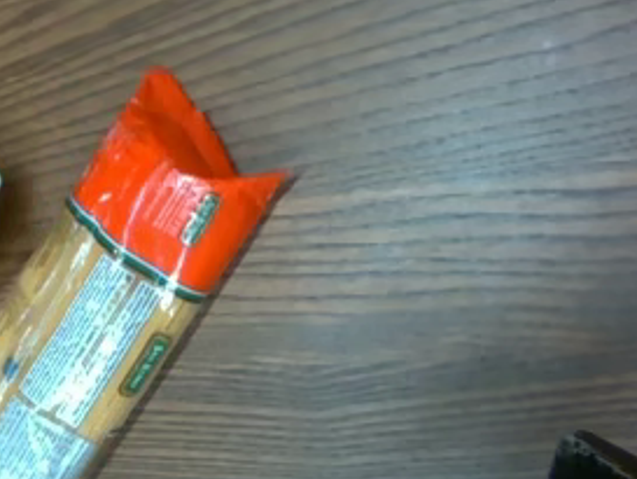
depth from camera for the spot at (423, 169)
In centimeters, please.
33.0cm.
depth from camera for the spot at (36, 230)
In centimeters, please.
36.9cm.
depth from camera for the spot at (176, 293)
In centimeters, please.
32.1cm.
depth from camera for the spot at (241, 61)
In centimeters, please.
34.8cm.
